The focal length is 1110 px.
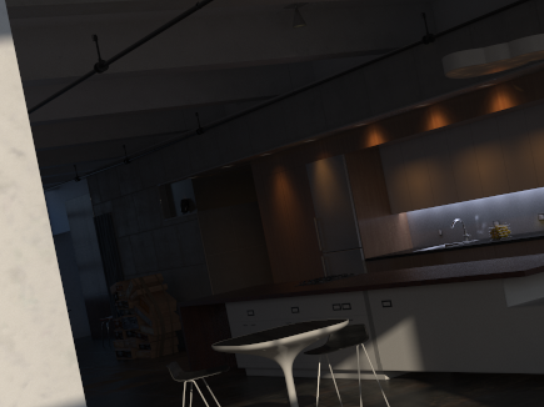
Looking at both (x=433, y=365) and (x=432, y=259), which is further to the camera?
(x=432, y=259)

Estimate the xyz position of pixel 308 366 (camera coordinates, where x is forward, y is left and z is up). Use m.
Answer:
(11.82, -0.39, -1.74)

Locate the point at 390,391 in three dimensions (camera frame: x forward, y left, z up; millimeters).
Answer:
(9923, -1071, -1702)

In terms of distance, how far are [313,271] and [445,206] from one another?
2.45 m

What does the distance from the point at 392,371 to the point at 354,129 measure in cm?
430

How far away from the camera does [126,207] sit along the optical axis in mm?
19781

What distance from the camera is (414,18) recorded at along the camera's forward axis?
1313 cm

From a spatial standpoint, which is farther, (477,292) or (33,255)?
(477,292)

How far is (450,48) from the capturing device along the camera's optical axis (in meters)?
11.5

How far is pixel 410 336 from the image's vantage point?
10.1m

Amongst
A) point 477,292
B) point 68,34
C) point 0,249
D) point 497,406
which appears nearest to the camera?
point 0,249

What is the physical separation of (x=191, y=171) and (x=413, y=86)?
5.93m

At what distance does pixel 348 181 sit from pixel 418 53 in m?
2.87

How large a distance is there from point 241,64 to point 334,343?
15.5 ft

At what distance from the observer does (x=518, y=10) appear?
10.5 meters

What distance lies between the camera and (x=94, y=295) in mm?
24934

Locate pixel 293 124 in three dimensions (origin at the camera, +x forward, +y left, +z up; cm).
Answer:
(1447, -28, 103)

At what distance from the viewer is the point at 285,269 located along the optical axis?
16251 millimetres

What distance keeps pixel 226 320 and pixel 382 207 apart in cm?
250

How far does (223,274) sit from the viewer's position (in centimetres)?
1748

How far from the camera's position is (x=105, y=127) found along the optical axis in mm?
17345

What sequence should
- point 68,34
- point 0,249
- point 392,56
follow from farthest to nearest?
point 392,56 > point 68,34 > point 0,249
